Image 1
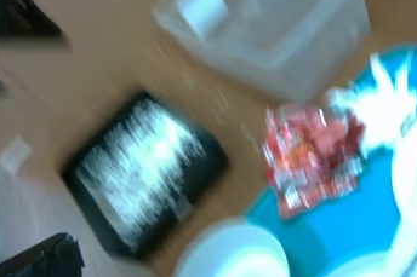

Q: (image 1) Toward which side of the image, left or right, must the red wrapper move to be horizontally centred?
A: left
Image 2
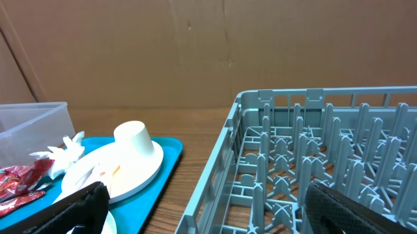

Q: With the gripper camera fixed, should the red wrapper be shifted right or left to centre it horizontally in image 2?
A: right
